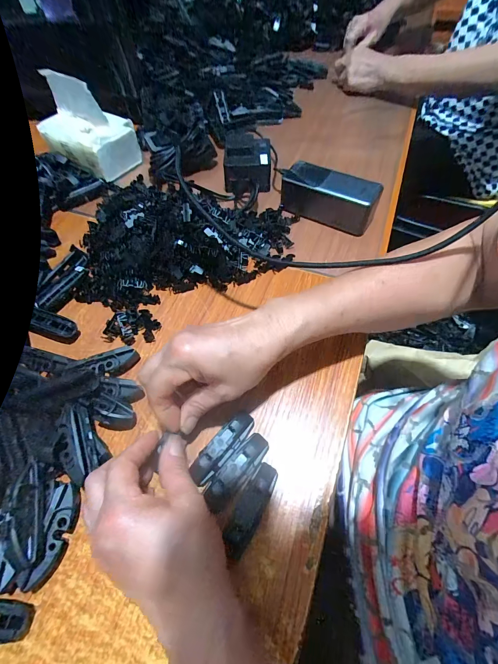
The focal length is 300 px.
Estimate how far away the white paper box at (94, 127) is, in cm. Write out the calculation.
Edges: (38, 71), (142, 157)
Actual span ≈ 21.7 cm
Span in the image = sqrt((142 - 38)^2 + (157 - 71)^2) = 135 px
Depth = focal length * actual span / span in the image = 300 * 21.7 / 135 = 48.2 cm
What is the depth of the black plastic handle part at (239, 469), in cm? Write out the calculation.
Edges: (264, 438), (208, 507)
Actual span ≈ 7.7 cm
Span in the image = sqrt((264 - 208)^2 + (507 - 438)^2) = 89 px
Depth = focal length * actual span / span in the image = 300 * 7.7 / 89 = 26.0 cm
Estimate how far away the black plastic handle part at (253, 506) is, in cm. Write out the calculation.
Edges: (269, 464), (227, 556)
Actual span ≈ 8.3 cm
Span in the image = sqrt((269 - 227)^2 + (556 - 464)^2) = 101 px
Depth = focal length * actual span / span in the image = 300 * 8.3 / 101 = 24.7 cm
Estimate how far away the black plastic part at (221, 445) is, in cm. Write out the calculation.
Edges: (249, 414), (192, 480)
Actual span ≈ 7.8 cm
Span in the image = sqrt((249 - 192)^2 + (480 - 414)^2) = 87 px
Depth = focal length * actual span / span in the image = 300 * 7.8 / 87 = 26.9 cm
